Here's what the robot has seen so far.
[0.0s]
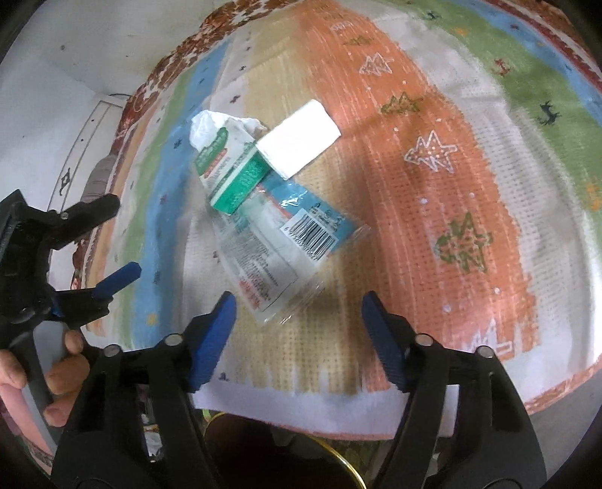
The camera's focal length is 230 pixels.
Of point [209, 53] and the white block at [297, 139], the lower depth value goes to the white block at [297, 139].
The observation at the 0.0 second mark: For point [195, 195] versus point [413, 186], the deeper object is point [195, 195].
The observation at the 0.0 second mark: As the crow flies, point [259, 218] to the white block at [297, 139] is 7.1 cm.
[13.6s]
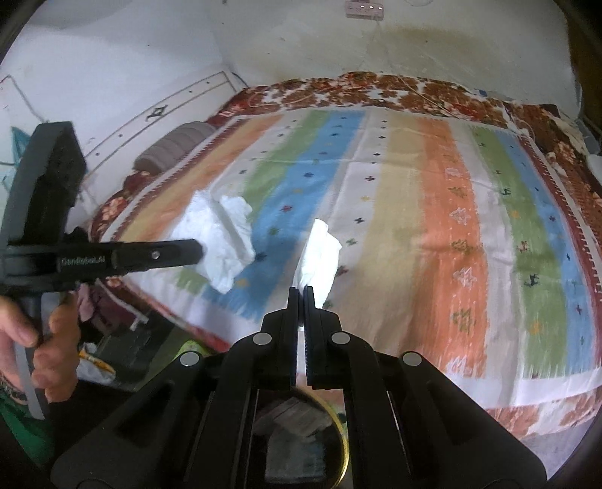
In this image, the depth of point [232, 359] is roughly 6.6 cm.
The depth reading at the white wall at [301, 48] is 95.8 cm.
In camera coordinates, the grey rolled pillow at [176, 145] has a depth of 85.3 cm.
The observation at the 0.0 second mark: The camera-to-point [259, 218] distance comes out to 18.9 cm.
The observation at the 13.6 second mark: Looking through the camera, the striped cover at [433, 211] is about 37.2 cm away.
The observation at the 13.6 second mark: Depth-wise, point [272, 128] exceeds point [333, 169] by 28.0 cm.
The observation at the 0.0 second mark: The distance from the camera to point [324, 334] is 13.6 cm.
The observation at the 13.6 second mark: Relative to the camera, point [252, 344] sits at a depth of 7.5 cm.
